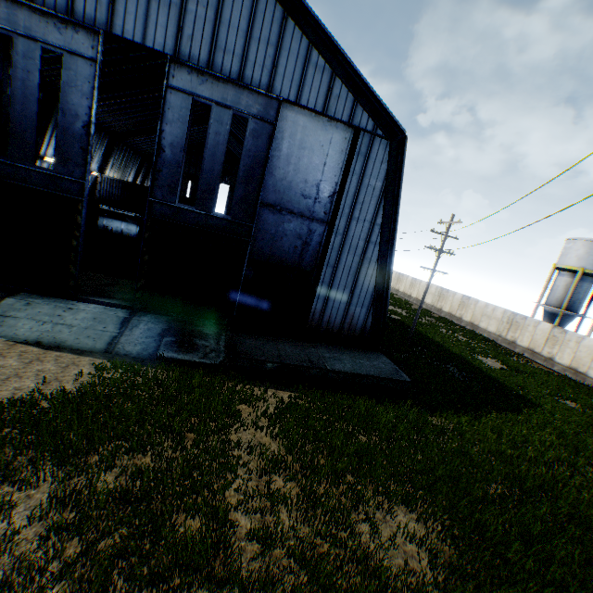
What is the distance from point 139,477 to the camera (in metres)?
6.42

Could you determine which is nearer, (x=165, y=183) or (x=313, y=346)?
(x=165, y=183)

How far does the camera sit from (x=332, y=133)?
13.6 metres

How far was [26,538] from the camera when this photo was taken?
4.95 meters

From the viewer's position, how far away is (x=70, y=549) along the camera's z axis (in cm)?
495

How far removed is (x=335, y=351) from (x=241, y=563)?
10.6 m

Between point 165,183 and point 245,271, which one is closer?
point 165,183

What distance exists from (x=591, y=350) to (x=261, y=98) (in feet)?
98.1

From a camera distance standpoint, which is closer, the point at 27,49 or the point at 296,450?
the point at 296,450

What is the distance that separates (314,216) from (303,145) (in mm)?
3157

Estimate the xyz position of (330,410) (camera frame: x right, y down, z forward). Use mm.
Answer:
(1183, 4001, 10367)

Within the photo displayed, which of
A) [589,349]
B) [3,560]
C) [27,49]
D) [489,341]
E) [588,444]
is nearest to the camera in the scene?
[3,560]

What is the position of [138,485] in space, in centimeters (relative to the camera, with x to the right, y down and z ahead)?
(-337, 404, 632)

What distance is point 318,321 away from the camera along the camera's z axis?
15953mm

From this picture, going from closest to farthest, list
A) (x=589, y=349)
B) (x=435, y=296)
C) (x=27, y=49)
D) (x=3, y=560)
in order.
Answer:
(x=3, y=560) → (x=27, y=49) → (x=589, y=349) → (x=435, y=296)

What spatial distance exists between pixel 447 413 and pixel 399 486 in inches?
237

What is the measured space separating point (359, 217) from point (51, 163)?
101 ft

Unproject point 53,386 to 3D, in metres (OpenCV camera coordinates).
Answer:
(-7.00, 2.60, 8.54)

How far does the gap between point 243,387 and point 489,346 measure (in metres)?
25.7

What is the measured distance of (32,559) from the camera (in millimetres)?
4398

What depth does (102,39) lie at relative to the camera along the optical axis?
435 inches

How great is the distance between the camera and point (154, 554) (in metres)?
5.05

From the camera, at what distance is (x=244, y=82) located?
1245 centimetres
